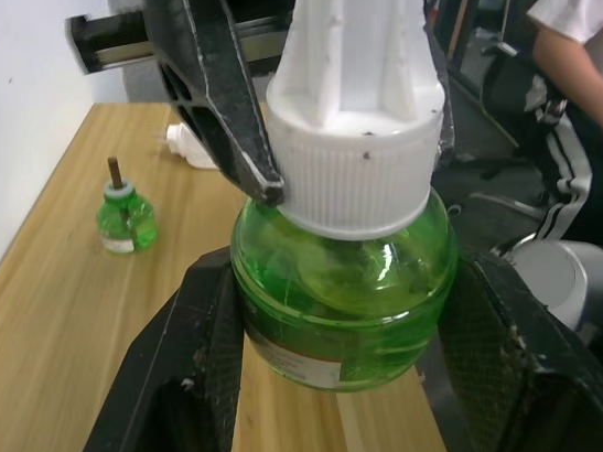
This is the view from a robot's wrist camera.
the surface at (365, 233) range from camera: 0.064 metres
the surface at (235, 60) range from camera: 0.074 metres
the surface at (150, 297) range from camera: 0.317 metres
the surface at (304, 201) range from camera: 0.064 metres
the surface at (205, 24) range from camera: 0.073 metres
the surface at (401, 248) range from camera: 0.070 metres
